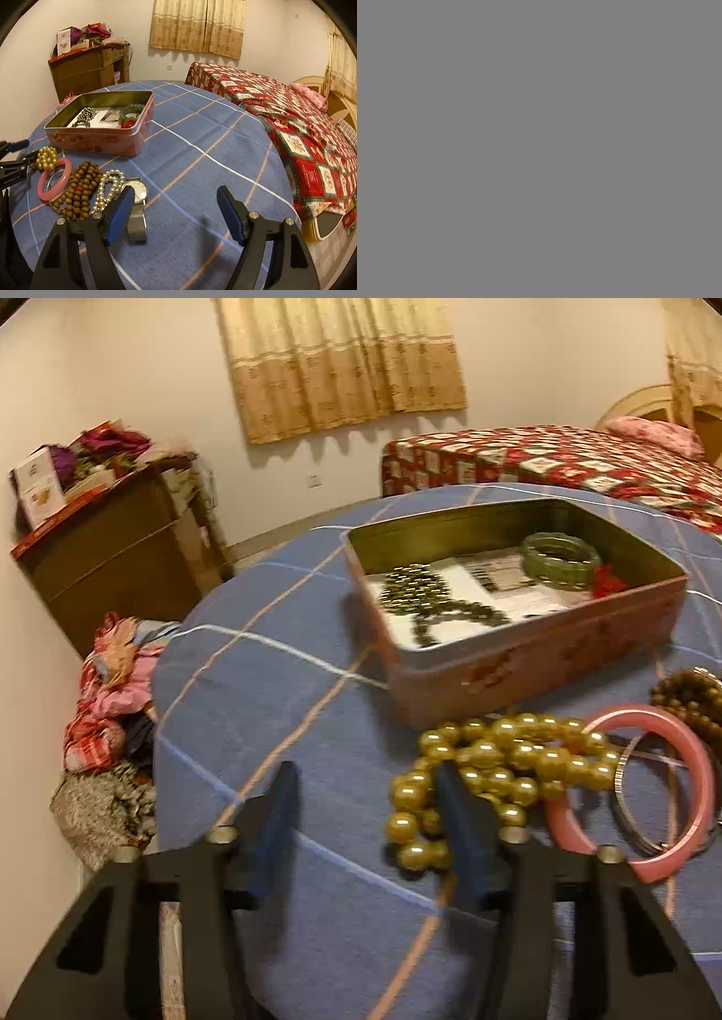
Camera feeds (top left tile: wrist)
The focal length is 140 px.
Operator: How much distance separates the camera from the pink tin box at (96, 140), in centimeters? Just the number.
Robot: 18.0
Operator: How much distance separates the camera from point (128, 43), in centimeters? Just the number.
Robot: 150.2
Operator: How much distance separates the camera from the red quilt at (289, 125), in centimeters? Just the number.
Robot: 30.6
Operator: How much distance separates the camera from point (69, 145), in centimeters? Just the number.
Robot: 19.1
Operator: How much distance separates the camera from point (213, 242), in centimeters? Just the number.
Robot: 11.2
Operator: How much distance separates the camera from point (77, 77), in centimeters? Just the number.
Robot: 89.1
Operator: Which one is farther, camera-wise: point (229, 48) or point (127, 113)?
Robot: point (229, 48)
Operator: I want to know how far point (151, 56) is from the camera. Answer in centimeters. Just the number.
Robot: 181.5
